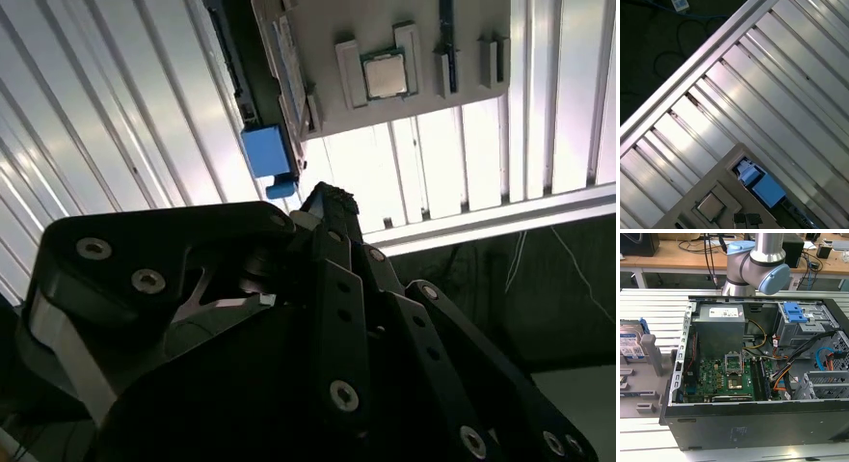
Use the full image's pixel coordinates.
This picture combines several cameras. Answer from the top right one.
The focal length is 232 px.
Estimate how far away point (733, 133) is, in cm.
38.1
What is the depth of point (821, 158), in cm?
38.5
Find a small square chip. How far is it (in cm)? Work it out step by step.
Location: (709, 205)
Endpoints: (702, 199), (718, 214)
Span in the image = sqrt((718 - 702)^2 + (214 - 199)^2) = 22 px
Actual span: about 3.3 cm
Depth = focal length * actual span / span in the image = 232 * 3.3 / 22 = 34.8 cm
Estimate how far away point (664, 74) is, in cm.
120.3
